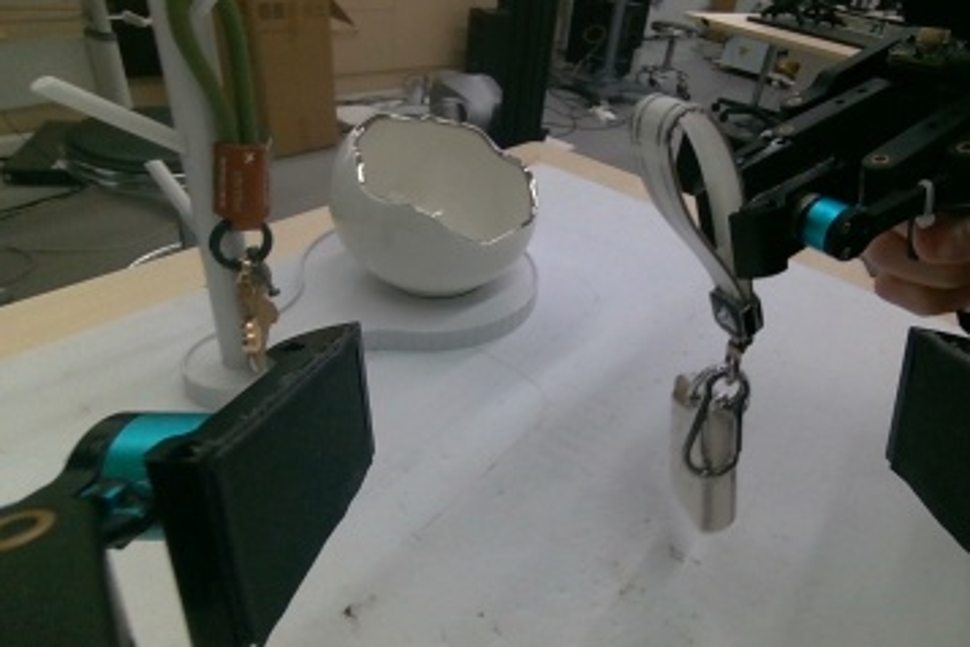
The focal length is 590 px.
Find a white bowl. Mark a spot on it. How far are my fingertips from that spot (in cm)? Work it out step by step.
Where the fingertips would meet: at (621, 359), depth ~ 11.4 cm
White bowl: at (433, 194), depth ~ 43.5 cm
Ahead = object depth - fingertip depth = 43.5 - 11.4 = 32.1 cm
Right of the fingertips ~ -11.1 cm
Down from the fingertips ~ -10.0 cm
Distance = sqrt(ahead**2 + right**2 + down**2) = sqrt(32.1**2 + (-11.1)**2 + (-10.0)**2) = 35.4 cm
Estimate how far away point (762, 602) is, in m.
0.267
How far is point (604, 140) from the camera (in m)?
2.861
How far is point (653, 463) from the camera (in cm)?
32.6
